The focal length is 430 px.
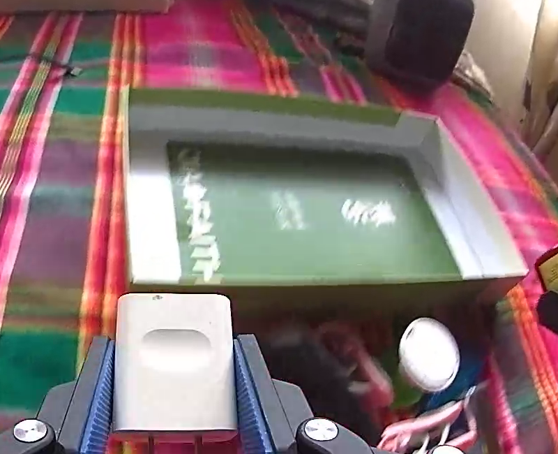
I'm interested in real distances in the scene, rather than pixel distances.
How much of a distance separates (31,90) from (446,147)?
0.319 m

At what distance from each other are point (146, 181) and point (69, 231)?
5.6 centimetres

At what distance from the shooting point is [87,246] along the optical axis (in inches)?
7.83

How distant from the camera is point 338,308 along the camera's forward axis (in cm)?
20.3

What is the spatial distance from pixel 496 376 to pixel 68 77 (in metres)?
0.365

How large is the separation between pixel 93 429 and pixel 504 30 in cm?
83.3

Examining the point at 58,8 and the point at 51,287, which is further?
the point at 58,8

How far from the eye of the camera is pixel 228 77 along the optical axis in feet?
1.138

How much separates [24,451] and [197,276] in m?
0.146

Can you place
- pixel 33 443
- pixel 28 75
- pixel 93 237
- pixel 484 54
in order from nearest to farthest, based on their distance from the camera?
pixel 33 443 → pixel 93 237 → pixel 28 75 → pixel 484 54

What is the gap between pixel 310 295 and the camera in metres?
0.185

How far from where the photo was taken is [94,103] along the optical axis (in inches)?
10.85

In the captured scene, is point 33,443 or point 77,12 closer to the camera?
point 33,443

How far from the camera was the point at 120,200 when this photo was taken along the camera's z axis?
0.733ft

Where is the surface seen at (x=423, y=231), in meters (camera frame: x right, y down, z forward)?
(0.100, 0.003, 0.286)

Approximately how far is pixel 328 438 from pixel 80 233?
0.171 meters

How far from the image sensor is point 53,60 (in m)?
0.301

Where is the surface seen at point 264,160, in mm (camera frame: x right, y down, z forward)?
(-9, -44, 281)

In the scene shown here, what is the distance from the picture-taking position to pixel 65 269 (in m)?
0.186

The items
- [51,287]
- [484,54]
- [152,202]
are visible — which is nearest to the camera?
[51,287]

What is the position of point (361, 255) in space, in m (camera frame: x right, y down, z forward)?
(0.049, 0.017, 0.252)

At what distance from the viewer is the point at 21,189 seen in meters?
0.207

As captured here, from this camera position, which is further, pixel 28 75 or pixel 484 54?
pixel 484 54
